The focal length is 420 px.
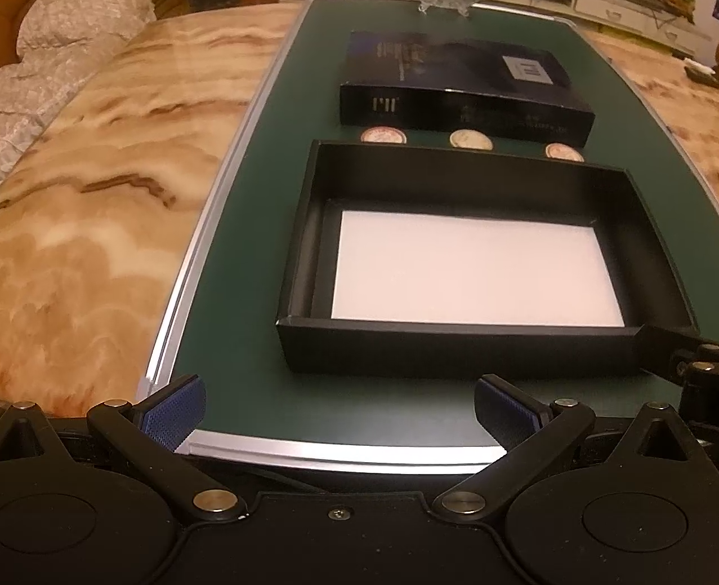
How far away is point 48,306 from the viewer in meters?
0.288

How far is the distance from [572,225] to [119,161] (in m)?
0.465

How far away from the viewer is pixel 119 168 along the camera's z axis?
0.391 metres

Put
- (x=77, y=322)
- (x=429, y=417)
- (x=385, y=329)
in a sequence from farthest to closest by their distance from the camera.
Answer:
(x=77, y=322), (x=429, y=417), (x=385, y=329)

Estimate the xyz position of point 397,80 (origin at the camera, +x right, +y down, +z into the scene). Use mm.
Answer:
(39, -206, 374)

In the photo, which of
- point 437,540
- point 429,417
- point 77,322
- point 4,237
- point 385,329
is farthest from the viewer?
point 4,237

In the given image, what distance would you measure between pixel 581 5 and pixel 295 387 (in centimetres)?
225.9

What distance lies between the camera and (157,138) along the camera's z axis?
421 mm

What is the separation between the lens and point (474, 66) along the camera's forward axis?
40.3 centimetres

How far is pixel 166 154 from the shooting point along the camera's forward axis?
0.403m

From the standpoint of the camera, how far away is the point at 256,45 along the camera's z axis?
571 millimetres

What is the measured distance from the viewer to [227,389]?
0.815 feet

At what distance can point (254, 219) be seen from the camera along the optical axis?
33.0 cm

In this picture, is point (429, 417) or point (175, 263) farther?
point (175, 263)

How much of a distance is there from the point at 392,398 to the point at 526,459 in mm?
177

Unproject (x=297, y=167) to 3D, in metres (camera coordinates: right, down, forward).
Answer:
(-0.056, -0.113, 0.367)

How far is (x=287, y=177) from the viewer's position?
0.359 metres

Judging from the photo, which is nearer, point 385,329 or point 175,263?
point 385,329

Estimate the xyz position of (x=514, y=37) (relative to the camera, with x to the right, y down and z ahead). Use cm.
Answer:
(27.0, -43.0, 58.9)

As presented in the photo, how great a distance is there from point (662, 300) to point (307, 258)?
24.9cm

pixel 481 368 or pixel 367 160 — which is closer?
pixel 481 368

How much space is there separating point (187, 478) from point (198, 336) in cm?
21.8

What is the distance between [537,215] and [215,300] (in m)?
0.266
